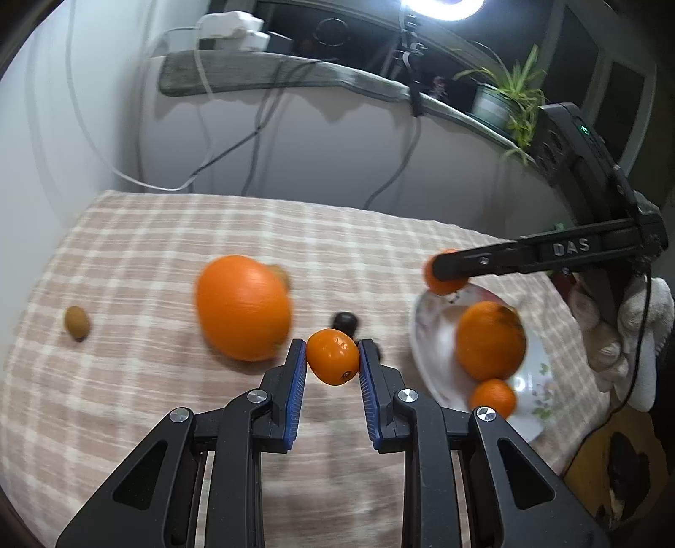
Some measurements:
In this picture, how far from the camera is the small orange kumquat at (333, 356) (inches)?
4.3 in

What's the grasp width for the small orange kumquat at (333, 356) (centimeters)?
2.3 cm

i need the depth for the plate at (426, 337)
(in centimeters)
20.3 cm

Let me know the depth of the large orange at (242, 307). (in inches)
5.6 in

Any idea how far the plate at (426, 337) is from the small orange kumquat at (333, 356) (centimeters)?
12.3 cm

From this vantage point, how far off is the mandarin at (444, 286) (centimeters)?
17.1 cm

